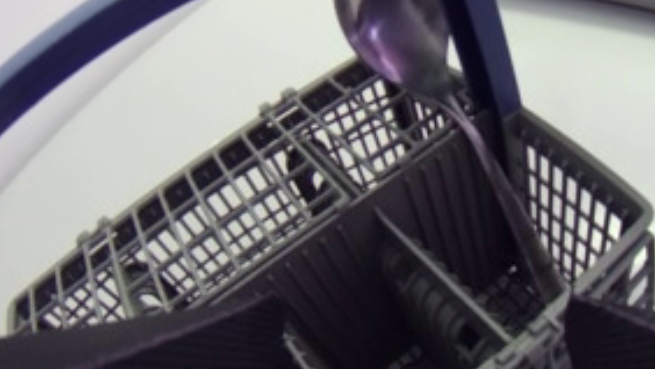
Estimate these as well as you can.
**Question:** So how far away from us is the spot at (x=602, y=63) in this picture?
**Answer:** 34.6 cm.

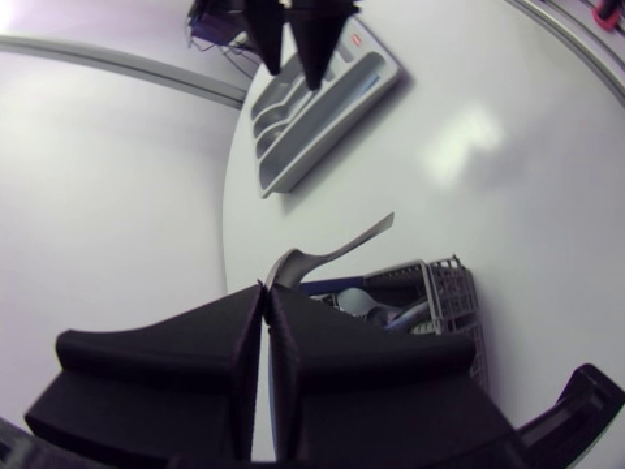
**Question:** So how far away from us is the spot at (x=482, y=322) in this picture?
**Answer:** 27.6 cm.

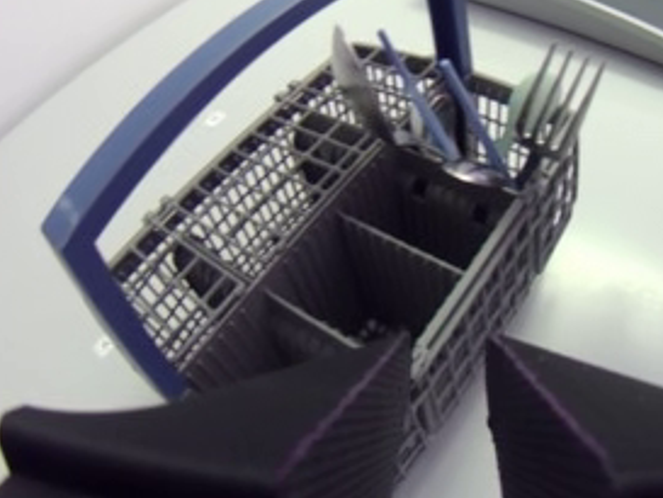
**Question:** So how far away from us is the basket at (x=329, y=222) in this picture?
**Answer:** 25.1 cm.

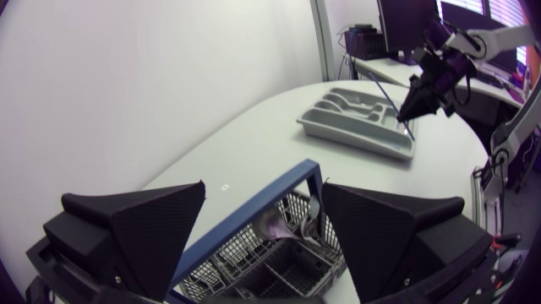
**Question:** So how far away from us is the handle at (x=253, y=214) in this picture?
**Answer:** 15.0 cm.

